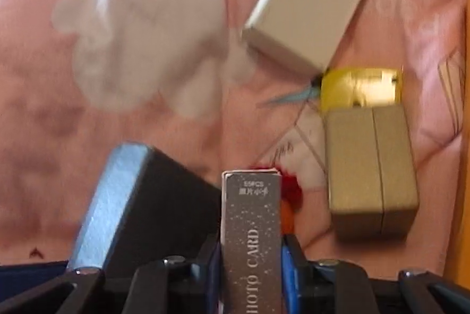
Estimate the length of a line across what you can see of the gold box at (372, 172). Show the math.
Physical size ≈ 4.4 cm
Endpoints: (327, 176), (415, 169)
Size in the image = √((415 − 327)² + (176 − 169)²) = 88 px
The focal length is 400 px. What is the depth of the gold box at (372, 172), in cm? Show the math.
Distance from the camera = focal length × physical size ÷ size in the image = 400 × 4.4 ÷ 88 = 20.0 cm
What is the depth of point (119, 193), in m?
0.167
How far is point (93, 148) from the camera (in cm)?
22.8
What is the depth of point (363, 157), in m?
0.191
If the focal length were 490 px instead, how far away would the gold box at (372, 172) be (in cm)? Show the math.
Distance from the camera = focal length × physical size ÷ size in the image = 490 × 4.4 ÷ 88 = 24.5 cm
